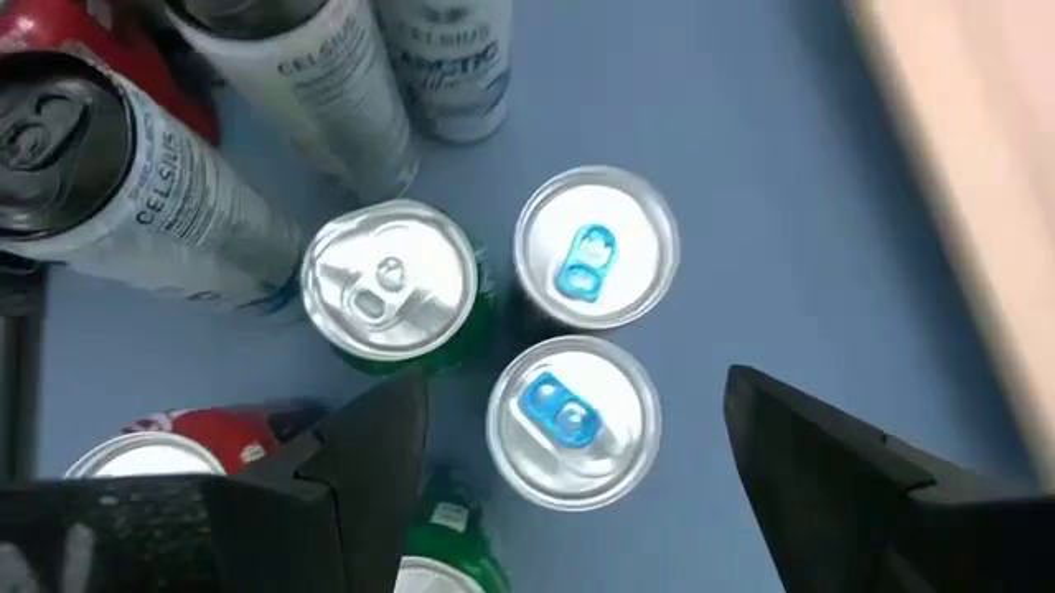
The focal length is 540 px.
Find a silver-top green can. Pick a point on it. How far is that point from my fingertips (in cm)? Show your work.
Where the fingertips would meet: at (586, 390), depth: about 10.9 cm
Silver-top green can: at (391, 297), depth: about 16.2 cm
Ahead = object depth - fingertip depth = 16.2 - 10.9 = 5.3 cm
Right of the fingertips: about -5.4 cm
Down from the fingertips: about -1.9 cm
Total distance = sqrt(ahead^2 + right^2 + down^2) = sqrt(5.3^2 + (-5.4)^2 + (-1.9)^2) = 7.8 cm
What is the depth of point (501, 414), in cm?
16.8
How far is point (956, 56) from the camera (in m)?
0.289
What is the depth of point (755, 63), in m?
0.329
